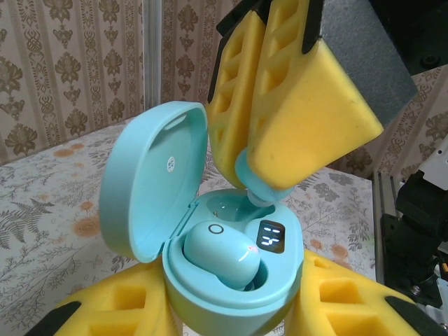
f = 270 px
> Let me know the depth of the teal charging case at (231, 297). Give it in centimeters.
The teal charging case at (231, 297) sits about 6.1 centimeters away.
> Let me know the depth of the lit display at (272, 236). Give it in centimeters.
The camera is 8.4 centimeters from the lit display at (272, 236).
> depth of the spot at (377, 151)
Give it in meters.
I'd say 0.712 meters.
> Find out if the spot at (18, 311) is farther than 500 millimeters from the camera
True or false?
False
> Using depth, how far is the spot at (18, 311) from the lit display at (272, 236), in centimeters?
Just about 36.0 centimeters.
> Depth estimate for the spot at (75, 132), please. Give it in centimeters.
I'd estimate 71.7 centimeters.
